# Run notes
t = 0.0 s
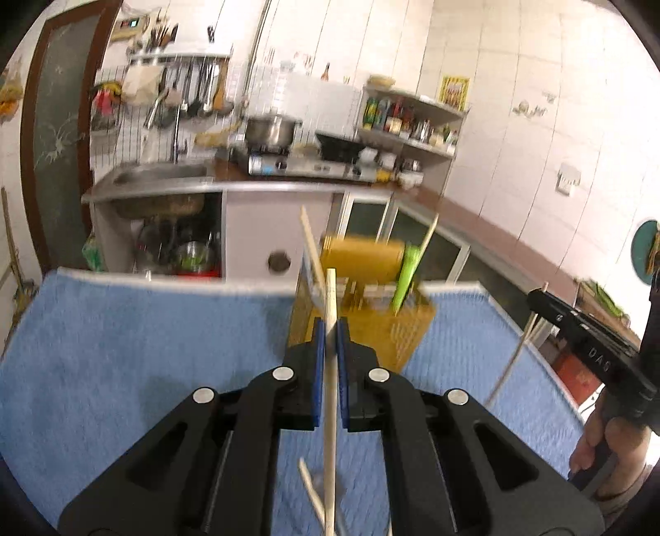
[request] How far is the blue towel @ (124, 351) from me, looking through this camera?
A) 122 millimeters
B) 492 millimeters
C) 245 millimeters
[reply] C) 245 millimeters
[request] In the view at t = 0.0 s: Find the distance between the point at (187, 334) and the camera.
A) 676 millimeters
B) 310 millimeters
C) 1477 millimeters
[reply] B) 310 millimeters
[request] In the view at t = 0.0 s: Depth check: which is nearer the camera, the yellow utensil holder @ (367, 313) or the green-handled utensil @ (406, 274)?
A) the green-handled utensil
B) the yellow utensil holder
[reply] B) the yellow utensil holder
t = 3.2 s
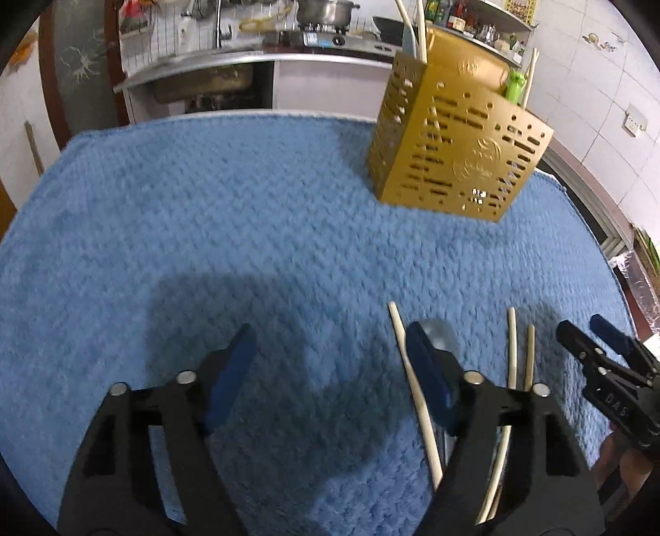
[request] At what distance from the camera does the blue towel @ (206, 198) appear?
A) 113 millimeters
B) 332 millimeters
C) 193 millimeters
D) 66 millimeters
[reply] C) 193 millimeters
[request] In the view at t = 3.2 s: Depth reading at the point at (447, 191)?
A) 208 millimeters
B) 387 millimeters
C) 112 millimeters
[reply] A) 208 millimeters
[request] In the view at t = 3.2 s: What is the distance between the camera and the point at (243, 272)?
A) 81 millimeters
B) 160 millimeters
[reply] B) 160 millimeters
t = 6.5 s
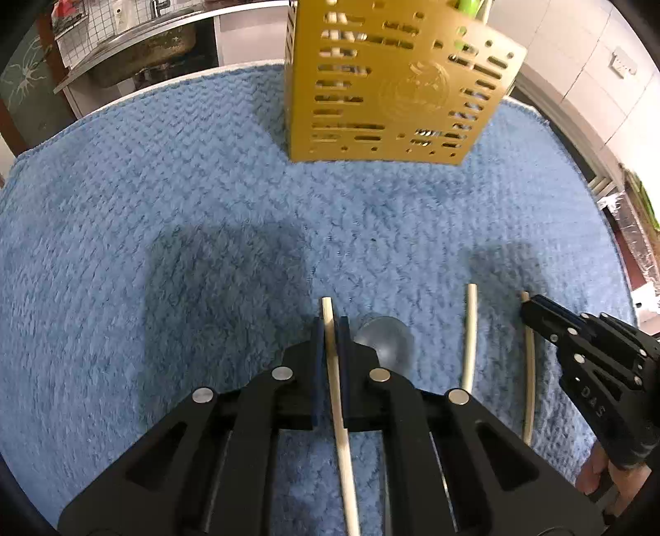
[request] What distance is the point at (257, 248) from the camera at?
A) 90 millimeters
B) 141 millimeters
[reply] B) 141 millimeters
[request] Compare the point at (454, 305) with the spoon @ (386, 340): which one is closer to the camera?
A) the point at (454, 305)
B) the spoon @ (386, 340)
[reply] B) the spoon @ (386, 340)
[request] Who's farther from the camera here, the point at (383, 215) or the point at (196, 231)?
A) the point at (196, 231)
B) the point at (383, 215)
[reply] B) the point at (383, 215)
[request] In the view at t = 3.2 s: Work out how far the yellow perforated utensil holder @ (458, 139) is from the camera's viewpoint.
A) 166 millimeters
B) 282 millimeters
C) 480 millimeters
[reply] A) 166 millimeters
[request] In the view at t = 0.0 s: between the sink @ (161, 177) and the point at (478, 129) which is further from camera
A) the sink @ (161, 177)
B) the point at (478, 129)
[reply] B) the point at (478, 129)
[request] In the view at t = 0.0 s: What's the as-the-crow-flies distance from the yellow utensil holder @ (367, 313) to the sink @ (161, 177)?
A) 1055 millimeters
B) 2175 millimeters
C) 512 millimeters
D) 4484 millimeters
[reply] A) 1055 millimeters
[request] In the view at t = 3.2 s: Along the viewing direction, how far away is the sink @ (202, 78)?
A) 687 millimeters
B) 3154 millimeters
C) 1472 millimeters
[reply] A) 687 millimeters
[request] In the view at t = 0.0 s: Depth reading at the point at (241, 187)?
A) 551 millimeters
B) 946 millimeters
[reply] B) 946 millimeters
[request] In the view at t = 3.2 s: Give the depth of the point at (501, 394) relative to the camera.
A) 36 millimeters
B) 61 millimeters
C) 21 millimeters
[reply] B) 61 millimeters
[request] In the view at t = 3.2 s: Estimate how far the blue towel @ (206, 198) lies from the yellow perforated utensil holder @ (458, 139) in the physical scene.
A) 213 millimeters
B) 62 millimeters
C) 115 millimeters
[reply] A) 213 millimeters
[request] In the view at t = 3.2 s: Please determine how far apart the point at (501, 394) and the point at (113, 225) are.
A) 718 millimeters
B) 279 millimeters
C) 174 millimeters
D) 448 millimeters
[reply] B) 279 millimeters
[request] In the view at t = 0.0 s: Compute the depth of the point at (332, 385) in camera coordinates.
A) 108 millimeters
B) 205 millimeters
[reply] A) 108 millimeters
